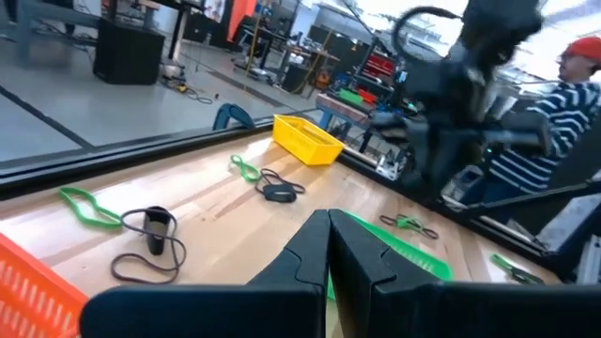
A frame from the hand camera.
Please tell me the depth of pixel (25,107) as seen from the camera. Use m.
2.11
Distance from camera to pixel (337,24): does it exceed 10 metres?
nope
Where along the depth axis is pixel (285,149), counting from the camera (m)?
0.70
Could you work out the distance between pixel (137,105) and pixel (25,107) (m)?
0.90
